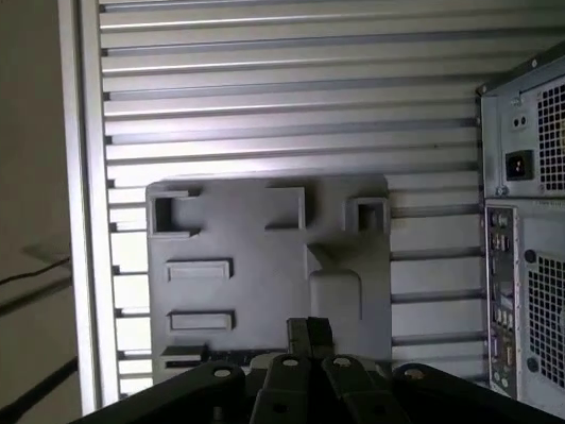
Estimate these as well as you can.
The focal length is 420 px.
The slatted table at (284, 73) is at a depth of thirty-eight centimetres.
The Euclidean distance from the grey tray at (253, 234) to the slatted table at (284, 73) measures fifteen centimetres.
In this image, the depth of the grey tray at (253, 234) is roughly thirty-seven centimetres.
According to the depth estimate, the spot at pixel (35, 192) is one hundred fifteen centimetres from the camera.
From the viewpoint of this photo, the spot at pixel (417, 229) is thirty-nine centimetres away.
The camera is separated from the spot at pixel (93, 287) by thirty-eight centimetres.
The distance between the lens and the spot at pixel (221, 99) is thirty-eight centimetres.
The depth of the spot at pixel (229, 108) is thirty-eight centimetres.
